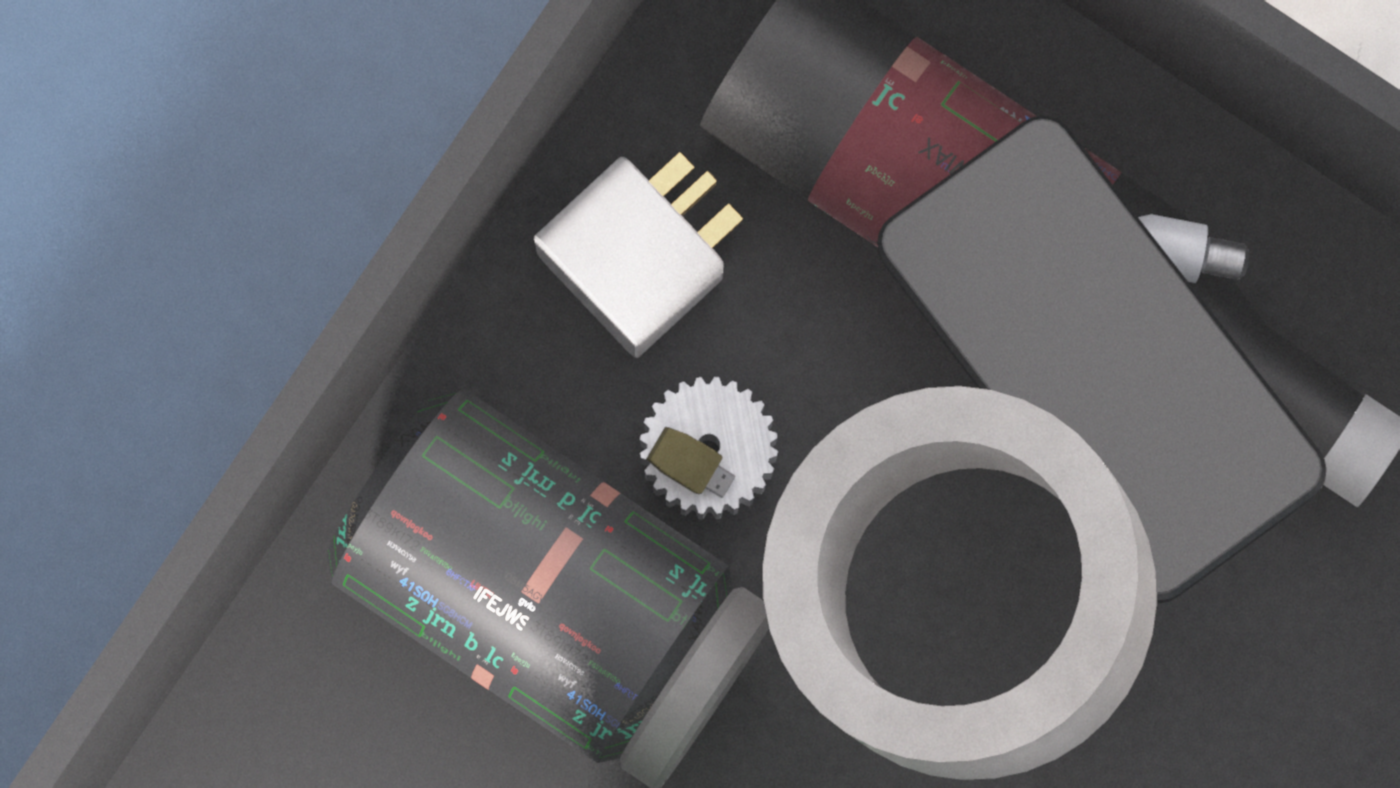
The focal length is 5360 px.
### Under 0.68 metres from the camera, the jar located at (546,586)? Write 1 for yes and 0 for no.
0

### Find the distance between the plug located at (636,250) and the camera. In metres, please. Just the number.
1.62

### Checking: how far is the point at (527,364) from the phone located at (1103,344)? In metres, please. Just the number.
0.19

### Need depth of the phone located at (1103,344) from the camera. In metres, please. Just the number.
1.58

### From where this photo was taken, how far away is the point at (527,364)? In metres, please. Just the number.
1.66

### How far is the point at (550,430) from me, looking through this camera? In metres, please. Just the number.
1.66

